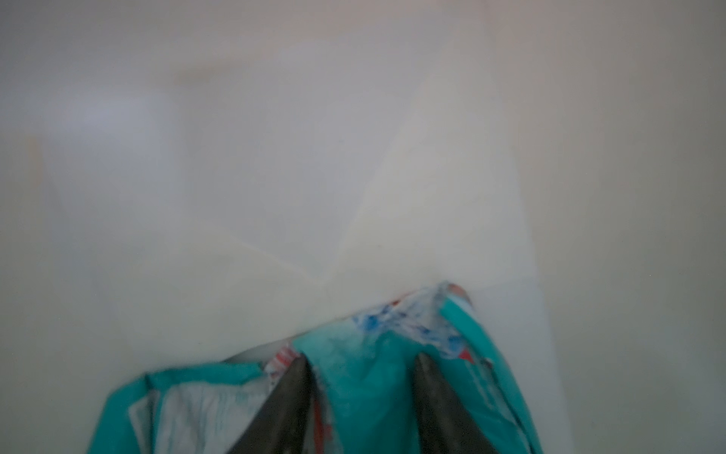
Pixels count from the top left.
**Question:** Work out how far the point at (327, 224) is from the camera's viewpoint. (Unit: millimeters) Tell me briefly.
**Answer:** The z-distance from the camera to the point at (327, 224) is 93 mm.

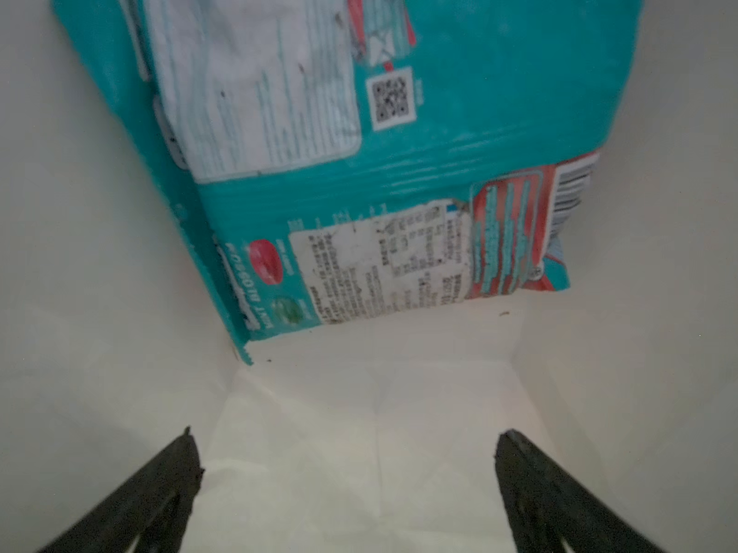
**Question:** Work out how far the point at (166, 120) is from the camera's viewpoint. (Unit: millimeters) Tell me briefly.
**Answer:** The z-distance from the camera to the point at (166, 120) is 81 mm.

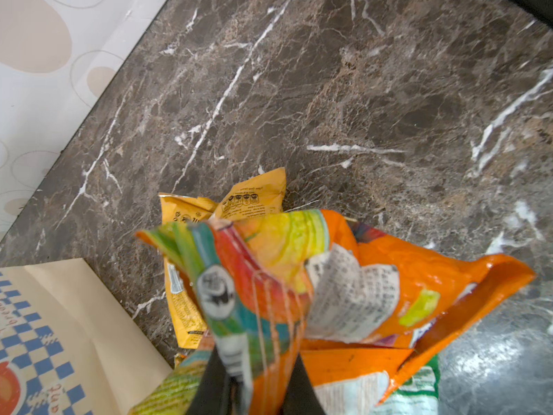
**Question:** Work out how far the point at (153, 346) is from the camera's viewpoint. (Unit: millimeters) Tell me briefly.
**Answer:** The z-distance from the camera to the point at (153, 346) is 287 mm.

